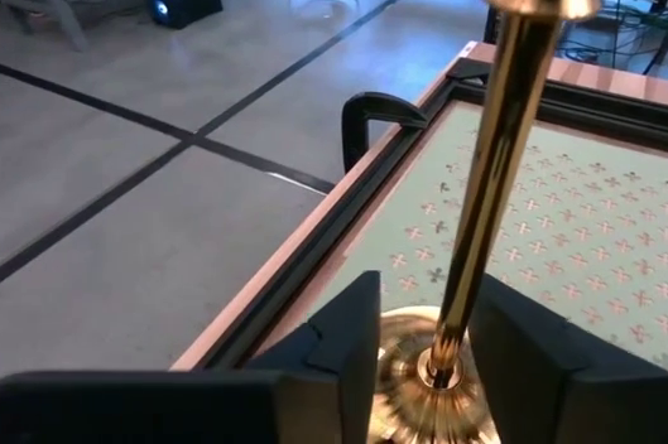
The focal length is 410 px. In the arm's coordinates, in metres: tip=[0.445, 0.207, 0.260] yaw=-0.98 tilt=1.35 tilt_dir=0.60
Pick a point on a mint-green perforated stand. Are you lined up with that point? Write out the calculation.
Mint-green perforated stand: at (638, 230)
Where the gripper would land if it went straight down: (427, 348)
Gap right in the image ≈ 0.096 m
Gap up in the image ≈ 0.062 m
Image right, in the arm's axes = (cos(yaw), sin(yaw)) = (cos(-0.98), sin(-0.98)) = (0.557, -0.830)
Image up, in the arm's axes = (-sin(yaw), cos(yaw)) = (0.830, 0.557)
Move = gap right · image right + gap up · image up = 0.096 · (0.557, -0.830) + 0.062 · (0.830, 0.557) = (0.105, -0.045) m
Target = tip + move = (0.445, 0.207) + (0.105, -0.045) = (0.550, 0.162) m
Length of the move = √(0.105² + (-0.045)²) = 0.114 m
Lined up (within 0.02 m)? 0.114 ≥ 0.02, so no
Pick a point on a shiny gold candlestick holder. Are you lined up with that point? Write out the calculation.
Shiny gold candlestick holder: at (486, 204)
Where the gripper would land if it went straight down: (427, 348)
Gap right in the image ≈ 0.009 m
Gap up in the image ≈ -0.022 m (as if seen from straight overhead; perspective puts the point's pixel above the landing spot)
Image right, in the arm's axes = (cos(yaw), sin(yaw)) = (cos(-0.98), sin(-0.98)) = (0.557, -0.830)
Image up, in the arm's axes = (-sin(yaw), cos(yaw)) = (0.830, 0.557)
Move = gap right · image right + gap up · image up = 0.009 · (0.557, -0.830) + (-0.022) · (0.830, 0.557) = (-0.013, -0.020) m
Target = tip + move = (0.445, 0.207) + (-0.013, -0.020) = (0.432, 0.187) m
Length of the move = √((-0.013)² + (-0.020)²) = 0.024 m
Lined up (within 0.02 m)? 0.024 ≥ 0.02, so no
